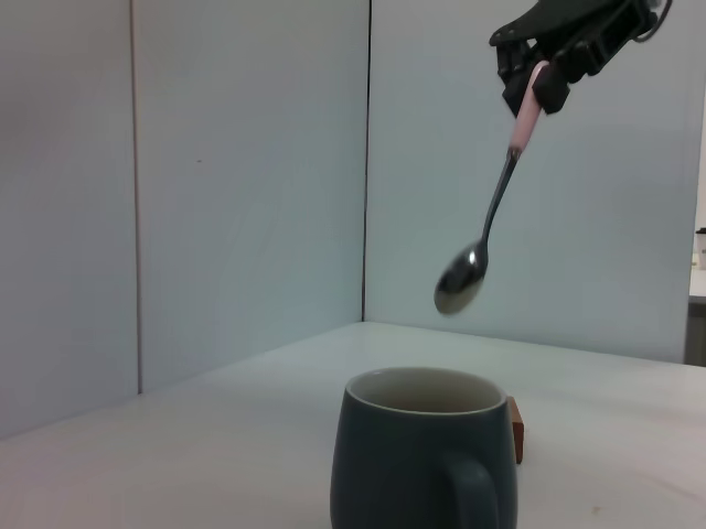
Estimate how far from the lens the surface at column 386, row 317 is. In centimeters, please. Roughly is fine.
About 94 cm.

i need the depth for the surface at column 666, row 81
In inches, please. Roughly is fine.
That's 29 in.

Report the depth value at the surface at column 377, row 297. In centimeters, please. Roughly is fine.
It's about 94 cm away.

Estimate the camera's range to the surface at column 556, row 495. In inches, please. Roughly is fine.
About 17 in.

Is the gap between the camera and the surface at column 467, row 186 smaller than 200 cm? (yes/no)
Yes

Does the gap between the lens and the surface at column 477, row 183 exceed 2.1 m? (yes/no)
No

